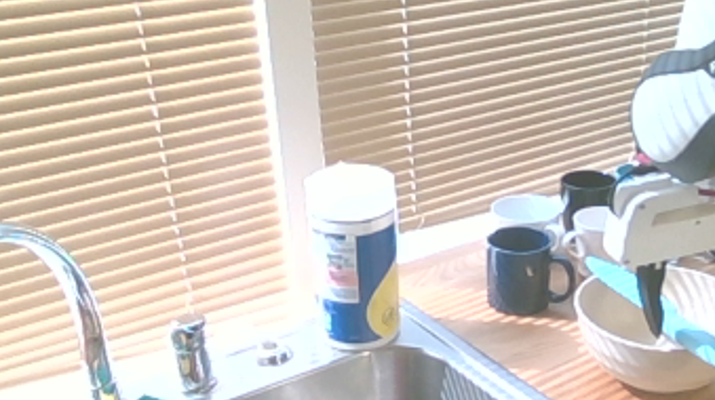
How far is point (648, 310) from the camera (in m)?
0.82
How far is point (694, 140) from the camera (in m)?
0.58
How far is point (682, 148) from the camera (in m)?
0.60
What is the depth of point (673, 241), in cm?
77.4
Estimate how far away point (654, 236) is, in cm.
76.7
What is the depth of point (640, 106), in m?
0.62
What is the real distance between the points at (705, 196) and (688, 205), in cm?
1.7
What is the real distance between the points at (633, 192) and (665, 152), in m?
0.14
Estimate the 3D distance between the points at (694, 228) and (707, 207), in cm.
2.2
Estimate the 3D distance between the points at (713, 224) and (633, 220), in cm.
8.6
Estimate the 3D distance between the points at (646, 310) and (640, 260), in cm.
7.9
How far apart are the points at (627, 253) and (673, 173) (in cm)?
16.2
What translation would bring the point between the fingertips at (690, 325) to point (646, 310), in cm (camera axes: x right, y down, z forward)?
-5.2, -1.7, -2.3
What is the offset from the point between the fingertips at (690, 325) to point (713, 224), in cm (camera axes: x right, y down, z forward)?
-0.6, -10.3, -7.5
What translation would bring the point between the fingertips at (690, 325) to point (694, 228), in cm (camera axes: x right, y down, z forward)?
-2.5, -9.9, -7.9
